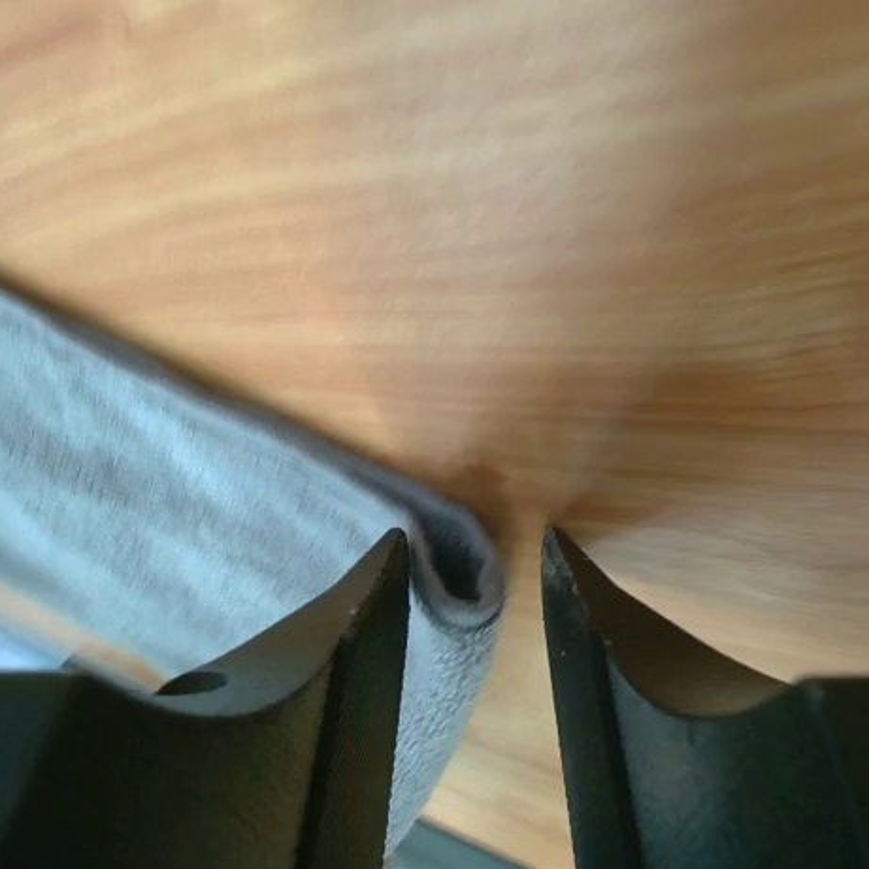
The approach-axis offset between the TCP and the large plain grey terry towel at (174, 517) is 1.6 inches.
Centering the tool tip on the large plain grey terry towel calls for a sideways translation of 3.5 inches left.
